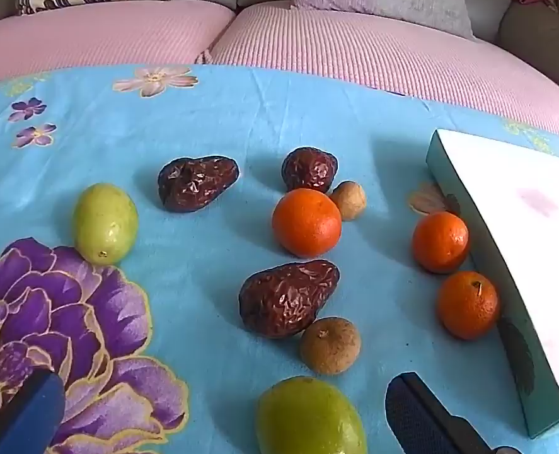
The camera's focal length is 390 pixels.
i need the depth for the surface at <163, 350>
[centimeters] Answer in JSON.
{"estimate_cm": 15.8}
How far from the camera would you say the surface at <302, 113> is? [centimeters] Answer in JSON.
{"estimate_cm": 33.3}
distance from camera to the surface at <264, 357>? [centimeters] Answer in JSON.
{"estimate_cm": 16.3}
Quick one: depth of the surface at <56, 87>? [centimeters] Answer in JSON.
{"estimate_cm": 34.1}
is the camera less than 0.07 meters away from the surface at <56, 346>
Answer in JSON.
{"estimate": false}
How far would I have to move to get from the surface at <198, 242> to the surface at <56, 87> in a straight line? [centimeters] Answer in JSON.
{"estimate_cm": 27.8}
